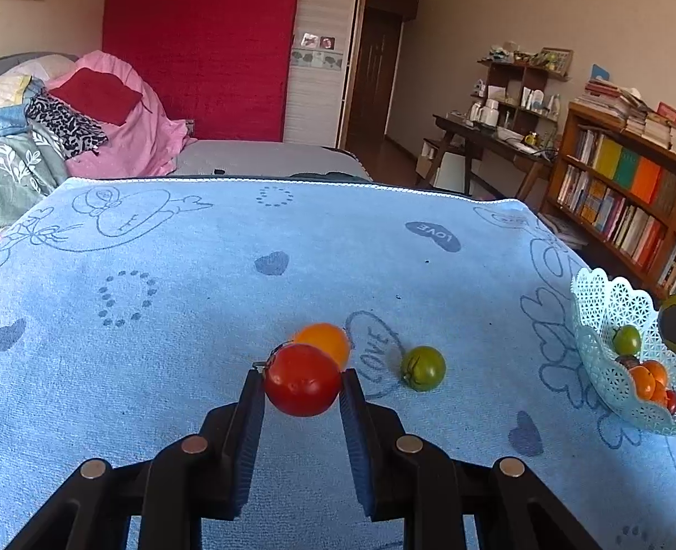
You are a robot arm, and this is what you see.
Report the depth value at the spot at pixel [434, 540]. 0.05 m
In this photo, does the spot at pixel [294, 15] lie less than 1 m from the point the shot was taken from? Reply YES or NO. NO
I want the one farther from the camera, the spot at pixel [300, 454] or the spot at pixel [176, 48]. the spot at pixel [176, 48]
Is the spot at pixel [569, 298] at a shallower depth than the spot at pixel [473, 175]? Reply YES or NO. YES
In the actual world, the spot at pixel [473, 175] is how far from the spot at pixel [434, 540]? 3.04 m
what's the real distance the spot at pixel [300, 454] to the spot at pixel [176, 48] 3.22 m
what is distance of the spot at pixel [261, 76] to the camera 2.52 m
